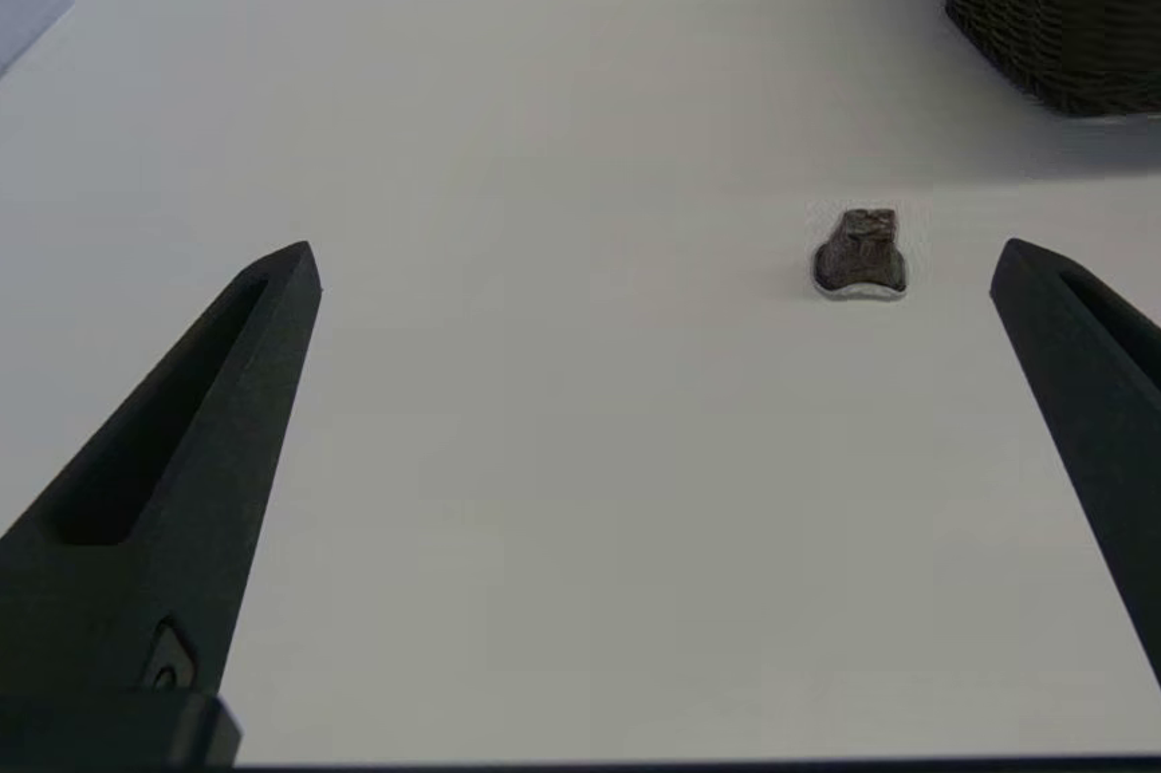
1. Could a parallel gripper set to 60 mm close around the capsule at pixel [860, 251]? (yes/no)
yes
